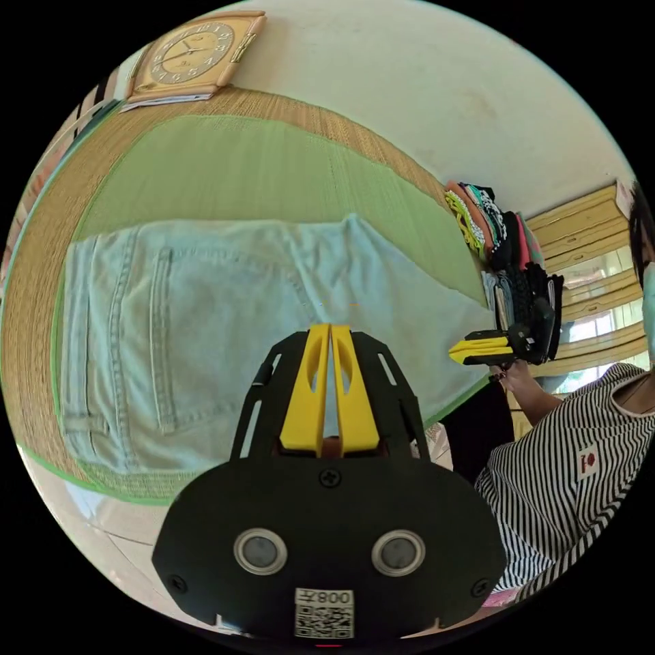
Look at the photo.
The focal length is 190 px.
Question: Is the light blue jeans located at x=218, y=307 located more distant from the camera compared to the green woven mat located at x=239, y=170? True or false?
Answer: false

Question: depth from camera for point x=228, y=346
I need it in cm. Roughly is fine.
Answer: 20 centimetres

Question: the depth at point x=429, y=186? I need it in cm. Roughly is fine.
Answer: 66 centimetres

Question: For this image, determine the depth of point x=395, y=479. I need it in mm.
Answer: 46 millimetres

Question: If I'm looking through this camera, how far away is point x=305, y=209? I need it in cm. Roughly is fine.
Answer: 32 centimetres

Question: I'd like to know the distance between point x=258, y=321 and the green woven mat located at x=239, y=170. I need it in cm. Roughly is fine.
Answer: 30 centimetres

